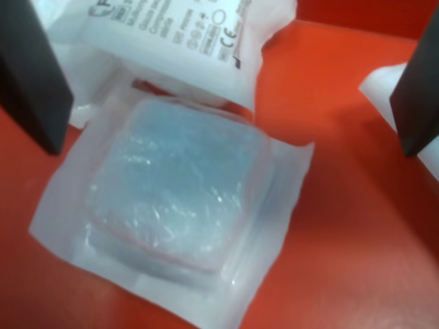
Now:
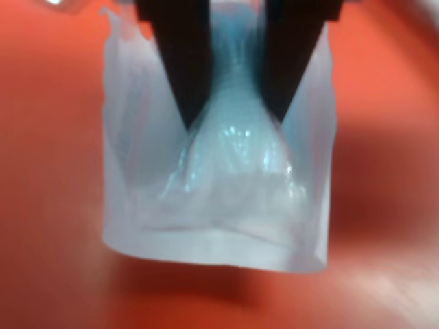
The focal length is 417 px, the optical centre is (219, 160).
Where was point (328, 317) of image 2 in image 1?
out of view
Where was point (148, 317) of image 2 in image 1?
out of view
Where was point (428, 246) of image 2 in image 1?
out of view
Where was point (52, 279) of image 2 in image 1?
out of view
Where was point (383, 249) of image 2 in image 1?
out of view
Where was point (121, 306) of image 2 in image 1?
out of view
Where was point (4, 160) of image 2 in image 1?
out of view
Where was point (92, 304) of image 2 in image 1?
out of view
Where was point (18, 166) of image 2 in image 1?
out of view
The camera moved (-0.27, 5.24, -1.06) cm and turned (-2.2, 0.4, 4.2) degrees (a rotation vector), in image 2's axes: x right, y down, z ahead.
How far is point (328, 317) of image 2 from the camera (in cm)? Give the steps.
Same point in image 1: out of view, so can't triangulate
Estimated depth ≈ 11.9 cm
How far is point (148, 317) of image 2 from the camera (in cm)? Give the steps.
Same point in image 1: out of view, so can't triangulate
Estimated depth ≈ 12.3 cm
